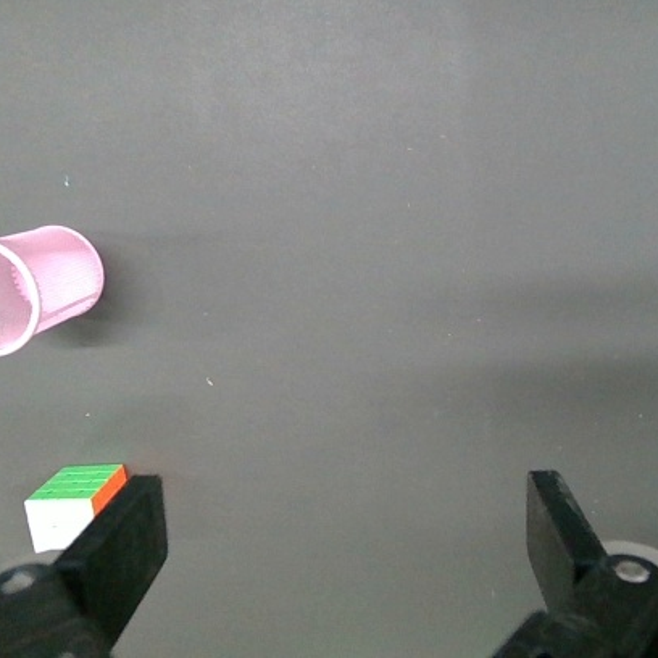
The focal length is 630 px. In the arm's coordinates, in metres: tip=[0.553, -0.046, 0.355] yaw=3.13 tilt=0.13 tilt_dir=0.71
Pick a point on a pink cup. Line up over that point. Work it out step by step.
Pink cup: pixel (0, 291)
Spot straight below the gripper: (417, 277)
Gap right in the picture ≈ -0.326 m
Gap up in the picture ≈ -0.001 m
Picture right, in the arm's axes = (cos(yaw), sin(yaw)) = (cos(3.13), sin(3.13)) = (-1.000, 0.012)
Picture up, in the arm's axes = (-sin(yaw), cos(yaw)) = (-0.012, -1.000)
Move = gap right × picture right + gap up × picture up = -0.326 × (-1.000, 0.012) + (-0.001) × (-0.012, -1.000) = (0.326, -0.003) m
Goal = tip + move = (0.553, -0.046) + (0.326, -0.003) = (0.879, -0.049) m
Distance to move = √(0.326² + (-0.003)²) = 0.326 m
Lined up to begin with (within 0.02 m)? 0.326 ≥ 0.02, so no
